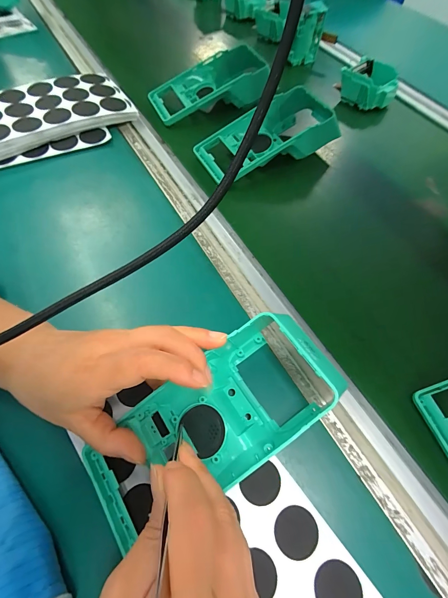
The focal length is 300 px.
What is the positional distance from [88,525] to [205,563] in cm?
13.2

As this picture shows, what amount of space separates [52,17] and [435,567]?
0.966 m

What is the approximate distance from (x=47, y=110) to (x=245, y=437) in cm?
46.1

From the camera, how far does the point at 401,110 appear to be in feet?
1.572

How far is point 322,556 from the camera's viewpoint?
0.195 m

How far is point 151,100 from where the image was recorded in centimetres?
46.3

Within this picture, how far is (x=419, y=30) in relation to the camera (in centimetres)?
75.6

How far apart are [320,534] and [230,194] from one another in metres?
0.341

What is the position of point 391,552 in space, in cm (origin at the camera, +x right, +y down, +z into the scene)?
(11.3, 17.0, 20.0)

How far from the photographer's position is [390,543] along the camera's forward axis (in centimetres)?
20.3

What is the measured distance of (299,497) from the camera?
211mm

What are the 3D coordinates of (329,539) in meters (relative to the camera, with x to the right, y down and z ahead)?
(0.071, 0.162, 0.200)

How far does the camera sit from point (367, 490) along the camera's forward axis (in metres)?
0.218

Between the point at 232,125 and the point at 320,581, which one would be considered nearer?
the point at 320,581

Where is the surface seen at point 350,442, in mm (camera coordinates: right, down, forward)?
(100, 112, 233)

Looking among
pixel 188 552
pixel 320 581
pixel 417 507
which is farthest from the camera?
pixel 417 507

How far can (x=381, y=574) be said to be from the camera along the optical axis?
0.192 metres

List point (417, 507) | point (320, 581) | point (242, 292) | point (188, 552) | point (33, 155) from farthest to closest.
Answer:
1. point (33, 155)
2. point (242, 292)
3. point (417, 507)
4. point (320, 581)
5. point (188, 552)

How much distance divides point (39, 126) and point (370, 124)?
1.578ft

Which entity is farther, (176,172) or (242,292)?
(176,172)

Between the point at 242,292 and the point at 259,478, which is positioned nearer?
the point at 259,478

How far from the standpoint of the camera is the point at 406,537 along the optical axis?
0.205m

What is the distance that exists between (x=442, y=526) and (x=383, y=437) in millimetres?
63
